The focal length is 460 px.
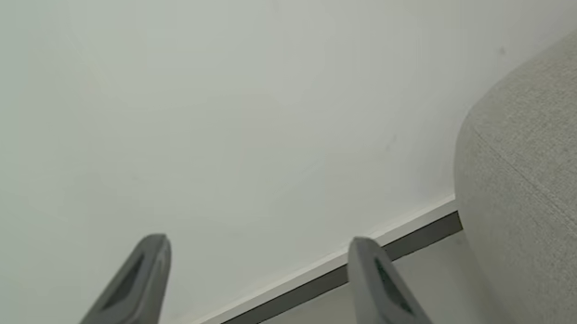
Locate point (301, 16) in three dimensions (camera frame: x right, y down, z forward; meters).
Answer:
(0.015, -0.190, 0.628)

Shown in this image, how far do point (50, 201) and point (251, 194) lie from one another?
331 millimetres

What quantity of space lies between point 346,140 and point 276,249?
229 millimetres

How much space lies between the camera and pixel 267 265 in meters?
0.80

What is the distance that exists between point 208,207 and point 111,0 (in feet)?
1.08

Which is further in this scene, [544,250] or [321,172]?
[321,172]

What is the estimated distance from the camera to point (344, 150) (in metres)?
0.71

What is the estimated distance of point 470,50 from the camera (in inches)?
26.02

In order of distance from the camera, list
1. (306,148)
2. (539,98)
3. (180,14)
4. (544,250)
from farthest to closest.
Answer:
(306,148)
(180,14)
(539,98)
(544,250)

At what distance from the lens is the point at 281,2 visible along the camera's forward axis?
62.0cm

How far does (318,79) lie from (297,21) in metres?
0.08

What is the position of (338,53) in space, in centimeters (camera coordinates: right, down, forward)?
(6.6, -14.7, 65.2)

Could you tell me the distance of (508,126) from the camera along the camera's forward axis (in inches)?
15.10

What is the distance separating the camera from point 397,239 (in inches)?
30.65

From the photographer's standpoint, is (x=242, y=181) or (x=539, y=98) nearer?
(x=539, y=98)

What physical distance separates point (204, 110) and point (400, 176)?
324mm

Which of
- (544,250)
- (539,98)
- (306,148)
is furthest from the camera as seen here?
(306,148)

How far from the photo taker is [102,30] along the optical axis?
0.62m

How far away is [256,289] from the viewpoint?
82.2 centimetres

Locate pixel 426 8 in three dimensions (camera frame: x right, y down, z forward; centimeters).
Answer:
(18.0, -19.9, 63.4)

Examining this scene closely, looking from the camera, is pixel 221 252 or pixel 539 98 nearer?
pixel 539 98

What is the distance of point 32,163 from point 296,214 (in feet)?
1.40

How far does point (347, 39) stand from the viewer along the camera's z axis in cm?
64.5
